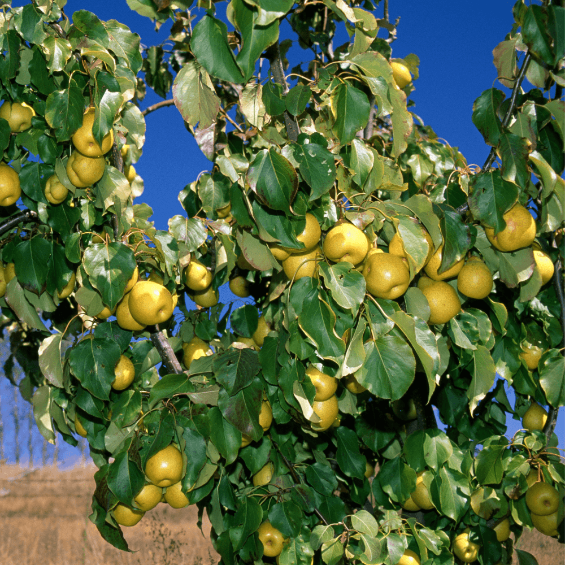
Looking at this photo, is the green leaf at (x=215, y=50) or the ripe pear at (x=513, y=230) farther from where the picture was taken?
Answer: the ripe pear
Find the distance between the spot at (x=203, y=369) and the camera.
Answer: 1.41 m
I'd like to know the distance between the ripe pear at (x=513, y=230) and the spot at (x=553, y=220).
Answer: 0.07 m
